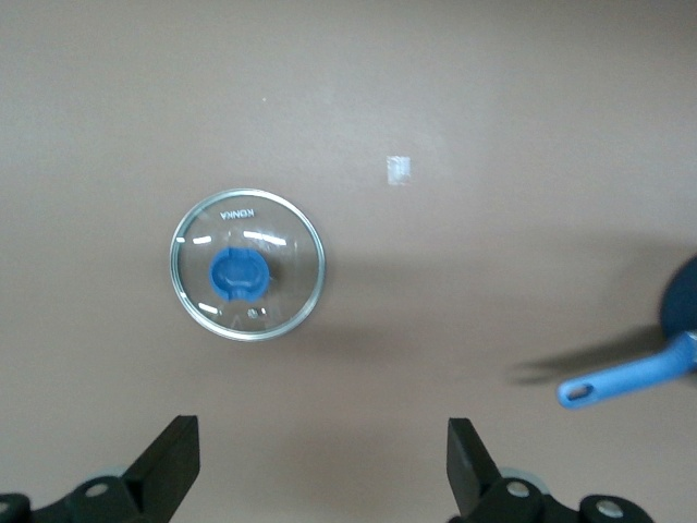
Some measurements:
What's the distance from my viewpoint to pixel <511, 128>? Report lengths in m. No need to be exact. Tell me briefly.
About 0.46 meters from the camera.
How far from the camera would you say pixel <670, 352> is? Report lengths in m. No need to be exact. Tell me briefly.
0.42 meters.
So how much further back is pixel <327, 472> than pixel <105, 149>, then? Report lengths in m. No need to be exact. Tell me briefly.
0.07 meters, approximately.
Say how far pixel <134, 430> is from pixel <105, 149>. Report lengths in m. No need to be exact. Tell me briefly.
Looks like 0.33 meters.
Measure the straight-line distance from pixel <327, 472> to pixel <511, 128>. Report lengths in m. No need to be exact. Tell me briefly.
The distance is about 0.46 meters.
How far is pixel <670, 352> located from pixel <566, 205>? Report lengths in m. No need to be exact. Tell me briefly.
Approximately 0.18 meters.
